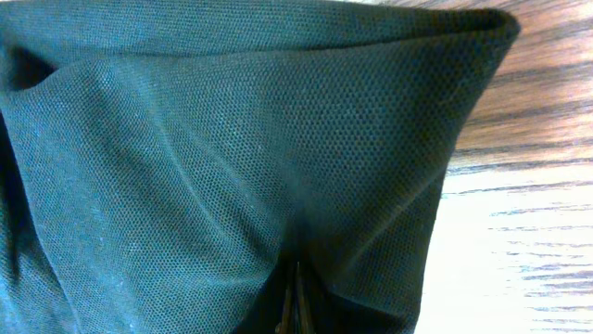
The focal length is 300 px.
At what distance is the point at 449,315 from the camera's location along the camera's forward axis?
0.350ft

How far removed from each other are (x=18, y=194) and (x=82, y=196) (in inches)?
1.60

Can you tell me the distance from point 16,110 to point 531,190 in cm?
16.8

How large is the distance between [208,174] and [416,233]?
0.065 meters

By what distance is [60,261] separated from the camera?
4.87 inches

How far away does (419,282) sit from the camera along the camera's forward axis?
9.4cm

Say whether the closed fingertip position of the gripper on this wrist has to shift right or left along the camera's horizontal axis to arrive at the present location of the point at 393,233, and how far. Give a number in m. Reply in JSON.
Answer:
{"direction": "right", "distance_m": 0.029}

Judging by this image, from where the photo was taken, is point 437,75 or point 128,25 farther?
point 128,25

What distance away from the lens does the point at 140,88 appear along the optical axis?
0.312 feet

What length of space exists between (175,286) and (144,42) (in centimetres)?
8.2

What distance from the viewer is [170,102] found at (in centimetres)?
9.1

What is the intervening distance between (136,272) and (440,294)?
0.109 metres

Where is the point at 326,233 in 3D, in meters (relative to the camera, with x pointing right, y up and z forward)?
(0.009, -0.019, 0.087)

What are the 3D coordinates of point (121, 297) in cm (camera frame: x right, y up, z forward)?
(-6.6, -5.1, 11.5)

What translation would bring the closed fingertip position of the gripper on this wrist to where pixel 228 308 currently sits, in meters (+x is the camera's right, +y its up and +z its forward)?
(-0.023, -0.015, 0.009)

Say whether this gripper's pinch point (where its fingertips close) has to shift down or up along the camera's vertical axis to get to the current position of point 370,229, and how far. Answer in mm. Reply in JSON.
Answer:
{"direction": "up", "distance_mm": 17}

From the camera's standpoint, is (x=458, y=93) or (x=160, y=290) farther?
(x=160, y=290)

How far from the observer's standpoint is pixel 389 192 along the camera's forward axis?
77 millimetres

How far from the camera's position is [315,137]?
76 millimetres

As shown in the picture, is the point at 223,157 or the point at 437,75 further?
the point at 223,157

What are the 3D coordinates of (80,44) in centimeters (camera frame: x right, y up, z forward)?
(-7.2, 4.1, 10.1)

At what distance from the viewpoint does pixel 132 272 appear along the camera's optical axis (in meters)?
0.109

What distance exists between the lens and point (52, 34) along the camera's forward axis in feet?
0.336

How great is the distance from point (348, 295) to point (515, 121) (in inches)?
2.60

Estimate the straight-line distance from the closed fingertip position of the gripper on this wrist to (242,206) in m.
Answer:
0.027
